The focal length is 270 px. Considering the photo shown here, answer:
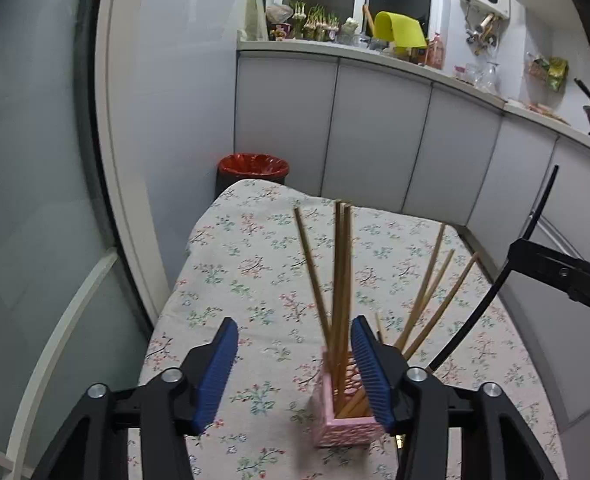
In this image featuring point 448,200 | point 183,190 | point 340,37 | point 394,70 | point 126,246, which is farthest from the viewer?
point 340,37

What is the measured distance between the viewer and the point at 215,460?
0.194 m

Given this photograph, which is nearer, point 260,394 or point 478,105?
point 260,394

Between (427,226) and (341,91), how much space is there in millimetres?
657

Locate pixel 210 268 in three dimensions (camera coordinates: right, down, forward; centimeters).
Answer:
(-13.8, 4.5, 42.1)

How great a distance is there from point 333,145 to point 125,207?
3.145 ft

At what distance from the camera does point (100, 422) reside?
44mm

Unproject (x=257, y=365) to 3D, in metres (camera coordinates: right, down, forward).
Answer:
(-0.046, 0.155, 0.304)

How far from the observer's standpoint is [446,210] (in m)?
1.190

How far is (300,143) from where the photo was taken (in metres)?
1.079

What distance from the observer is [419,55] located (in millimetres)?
1218

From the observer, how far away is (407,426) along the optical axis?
0.057 m

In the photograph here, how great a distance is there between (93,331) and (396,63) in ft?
3.884

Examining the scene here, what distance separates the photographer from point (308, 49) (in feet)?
2.761

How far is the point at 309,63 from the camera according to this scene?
88.6cm

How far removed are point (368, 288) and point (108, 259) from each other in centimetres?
39.0

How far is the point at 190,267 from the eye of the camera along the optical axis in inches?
15.65

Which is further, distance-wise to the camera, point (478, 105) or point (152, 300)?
point (478, 105)

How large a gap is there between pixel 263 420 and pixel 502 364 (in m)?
0.379

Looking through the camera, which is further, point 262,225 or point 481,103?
point 481,103

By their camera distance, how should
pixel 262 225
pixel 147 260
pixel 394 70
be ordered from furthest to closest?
pixel 394 70 → pixel 262 225 → pixel 147 260

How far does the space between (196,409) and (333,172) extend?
1150mm

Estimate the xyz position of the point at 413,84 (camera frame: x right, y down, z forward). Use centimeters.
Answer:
(48.3, -64.5, 88.5)
